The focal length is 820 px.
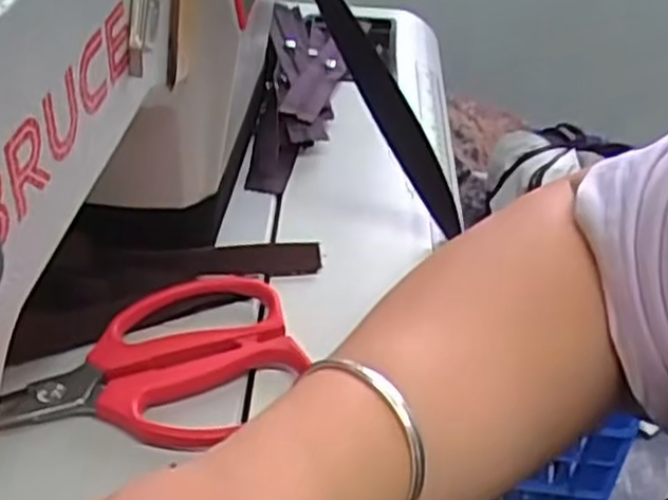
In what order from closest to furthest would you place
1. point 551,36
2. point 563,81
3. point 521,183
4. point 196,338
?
point 196,338
point 521,183
point 551,36
point 563,81

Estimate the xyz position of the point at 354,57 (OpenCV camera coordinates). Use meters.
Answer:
(0.010, -0.094, 0.400)

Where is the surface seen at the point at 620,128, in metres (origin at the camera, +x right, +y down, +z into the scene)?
(0.457, -0.194, 1.325)

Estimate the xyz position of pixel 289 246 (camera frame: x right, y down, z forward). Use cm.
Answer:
(-2.4, -0.2, 44.3)

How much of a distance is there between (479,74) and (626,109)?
0.353m

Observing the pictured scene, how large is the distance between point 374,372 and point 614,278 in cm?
11.4

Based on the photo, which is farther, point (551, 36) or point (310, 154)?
point (551, 36)

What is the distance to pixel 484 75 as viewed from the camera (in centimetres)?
106.8

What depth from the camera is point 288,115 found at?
53.5 centimetres

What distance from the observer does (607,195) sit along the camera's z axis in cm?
36.3

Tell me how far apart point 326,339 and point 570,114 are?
3.043ft

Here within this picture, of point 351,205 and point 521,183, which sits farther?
point 521,183

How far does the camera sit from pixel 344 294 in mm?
449

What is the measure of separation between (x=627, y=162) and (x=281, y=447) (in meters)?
0.201

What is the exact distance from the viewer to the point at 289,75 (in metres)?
0.582

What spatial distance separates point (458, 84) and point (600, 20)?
0.656ft

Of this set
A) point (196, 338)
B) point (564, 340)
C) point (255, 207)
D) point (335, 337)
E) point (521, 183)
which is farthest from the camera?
point (521, 183)

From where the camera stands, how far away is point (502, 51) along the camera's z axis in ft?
3.397

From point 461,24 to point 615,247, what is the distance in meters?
0.622

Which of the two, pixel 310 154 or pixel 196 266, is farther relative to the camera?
pixel 310 154

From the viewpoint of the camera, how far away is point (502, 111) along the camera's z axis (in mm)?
1191

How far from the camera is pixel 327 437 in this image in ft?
0.954

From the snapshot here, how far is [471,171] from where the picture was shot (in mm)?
1092
